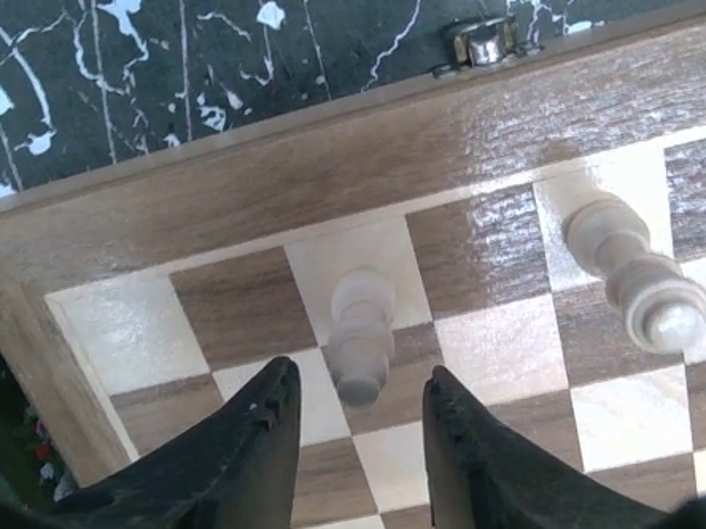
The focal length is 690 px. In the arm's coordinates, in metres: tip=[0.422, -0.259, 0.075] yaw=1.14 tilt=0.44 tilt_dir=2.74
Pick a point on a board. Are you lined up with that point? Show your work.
Board: at (344, 169)
Spot straight below the gripper: (358, 375)
Error right in the image ≈ -0.004 m
Error up in the image ≈ 0.038 m
Image right, in the arm's axes = (cos(yaw), sin(yaw)) = (cos(1.14), sin(1.14)) = (0.418, 0.909)
Image up, in the arm's axes = (-sin(yaw), cos(yaw)) = (-0.909, 0.418)
Move = error right × image right + error up × image up = -0.004 × (0.418, 0.909) + 0.038 × (-0.909, 0.418) = (-0.036, 0.012) m
New position = tip + move = (0.422, -0.259) + (-0.036, 0.012) = (0.386, -0.247) m
Distance to move = √((-0.036)² + 0.012²) = 0.038 m
Lined up (within 0.02 m)? 0.038 ≥ 0.02, so no
